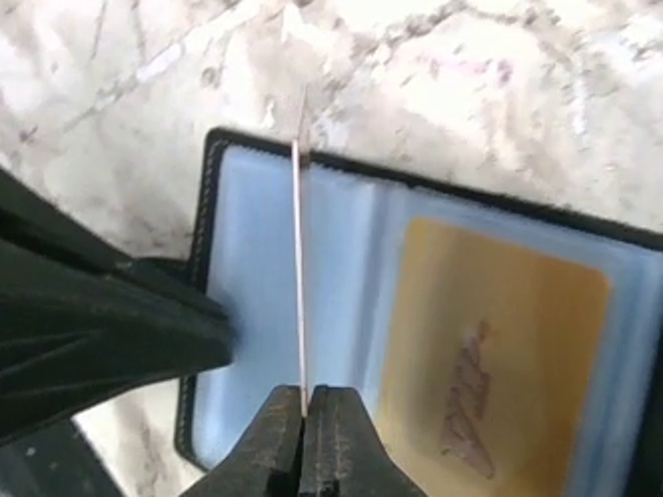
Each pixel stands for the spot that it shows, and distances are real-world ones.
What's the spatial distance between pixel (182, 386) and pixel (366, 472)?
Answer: Straight line: 17.7 cm.
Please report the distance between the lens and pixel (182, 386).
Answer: Estimated at 26.9 cm.
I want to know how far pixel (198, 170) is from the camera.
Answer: The camera is 26.8 cm from pixel (198, 170).
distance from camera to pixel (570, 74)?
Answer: I'd say 17.9 cm.
